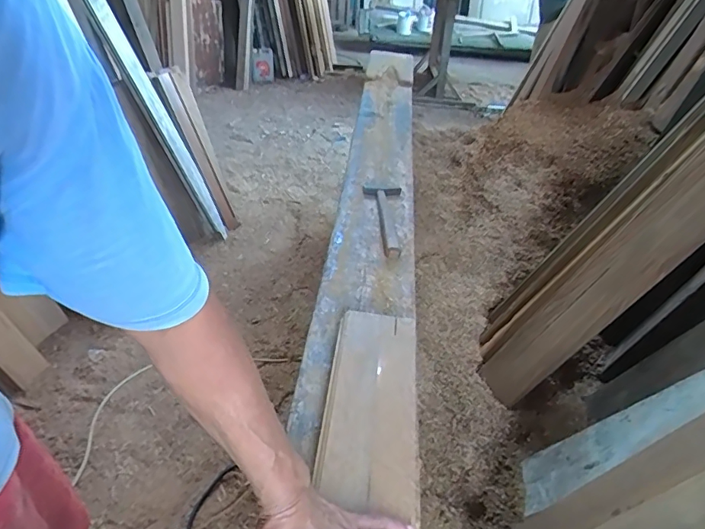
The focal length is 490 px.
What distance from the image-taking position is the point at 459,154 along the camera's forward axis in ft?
5.537

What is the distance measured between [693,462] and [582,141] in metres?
1.050

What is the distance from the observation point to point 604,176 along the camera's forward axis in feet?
4.555

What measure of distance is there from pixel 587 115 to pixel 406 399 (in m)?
1.256

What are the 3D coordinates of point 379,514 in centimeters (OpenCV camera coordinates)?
(2.9, 26.7, 52.4)

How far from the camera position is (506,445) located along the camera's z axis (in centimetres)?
111.0

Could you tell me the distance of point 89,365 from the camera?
1440mm

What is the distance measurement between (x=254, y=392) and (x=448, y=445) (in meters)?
0.773

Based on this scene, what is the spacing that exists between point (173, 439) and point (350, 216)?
0.769 meters

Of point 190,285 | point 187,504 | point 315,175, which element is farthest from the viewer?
point 315,175

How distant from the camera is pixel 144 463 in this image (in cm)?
123.5

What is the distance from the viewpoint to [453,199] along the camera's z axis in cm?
158.1

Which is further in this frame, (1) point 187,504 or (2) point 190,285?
(1) point 187,504

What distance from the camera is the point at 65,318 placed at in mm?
1643

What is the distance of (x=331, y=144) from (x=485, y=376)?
1.961 meters

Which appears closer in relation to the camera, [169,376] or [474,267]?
[169,376]

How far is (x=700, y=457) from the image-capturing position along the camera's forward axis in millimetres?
631

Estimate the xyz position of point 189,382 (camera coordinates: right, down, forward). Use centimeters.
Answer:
(-13.9, 10.1, 42.1)

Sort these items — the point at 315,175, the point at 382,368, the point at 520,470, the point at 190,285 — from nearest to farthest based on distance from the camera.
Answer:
the point at 190,285 → the point at 382,368 → the point at 520,470 → the point at 315,175

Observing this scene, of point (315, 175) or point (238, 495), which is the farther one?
point (315, 175)

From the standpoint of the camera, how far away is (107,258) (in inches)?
12.62

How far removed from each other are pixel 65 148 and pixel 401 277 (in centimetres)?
69.9

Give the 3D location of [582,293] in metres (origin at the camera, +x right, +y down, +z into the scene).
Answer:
(0.492, 0.061, 1.046)
